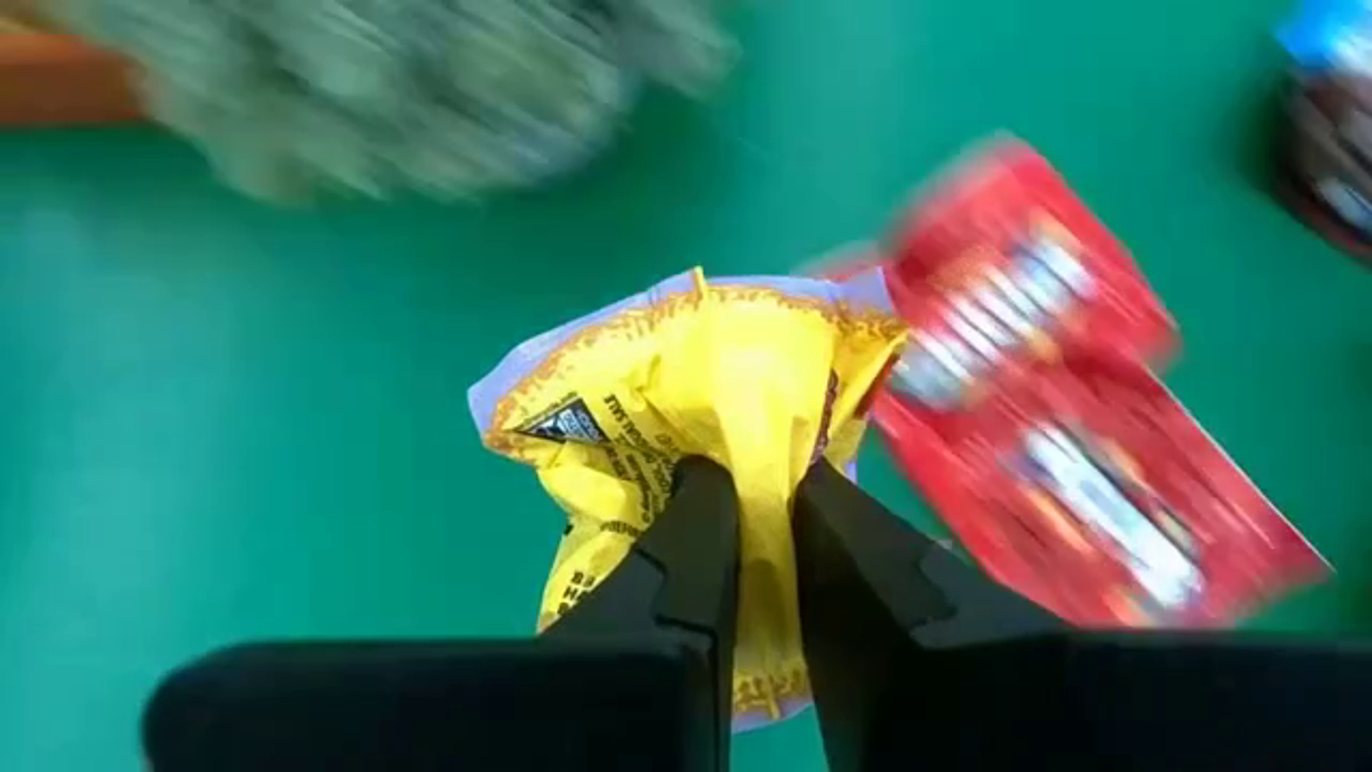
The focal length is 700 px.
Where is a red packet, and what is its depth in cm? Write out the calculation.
Position in the image: (1079, 481)
Edge pixels: (930, 503), (1171, 351)
Span in the image = √((1171 - 930)² + (503 - 351)²) = 285 px
Actual span ≈ 8.2 cm
Distance from the camera = focal length · actual span / span in the image = 700 · 8.2 / 285 = 20.1 cm
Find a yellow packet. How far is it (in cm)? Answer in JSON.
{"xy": [725, 367], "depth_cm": 10.3}
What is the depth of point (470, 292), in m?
0.219
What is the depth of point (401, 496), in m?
0.211
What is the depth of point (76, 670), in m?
0.213
